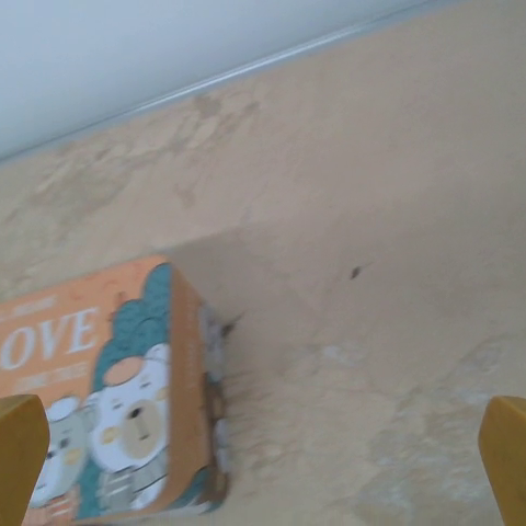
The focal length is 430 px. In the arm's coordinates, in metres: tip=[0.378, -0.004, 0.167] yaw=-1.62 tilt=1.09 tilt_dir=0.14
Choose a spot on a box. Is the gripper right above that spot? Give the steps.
Box: pixel (116, 345)
Spot straight below the gripper: (369, 490)
Gap right in the image ≈ -0.110 m
Gap up in the image ≈ 0.062 m
Image right, in the arm's axes = (cos(yaw), sin(yaw)) = (cos(-1.62), sin(-1.62)) = (-0.049, -0.999)
Image up, in the arm's axes = (-sin(yaw), cos(yaw)) = (0.999, -0.049)
Move = gap right × image right + gap up × image up = -0.110 × (-0.049, -0.999) + 0.062 × (0.999, -0.049) = (0.067, 0.107) m
Target = tip + move = (0.378, -0.004) + (0.067, 0.107) = (0.445, 0.103) m
Length of the move = √(0.067² + 0.107²) = 0.126 m
Lined up (within 0.02 m)? 0.126 ≥ 0.02, so no
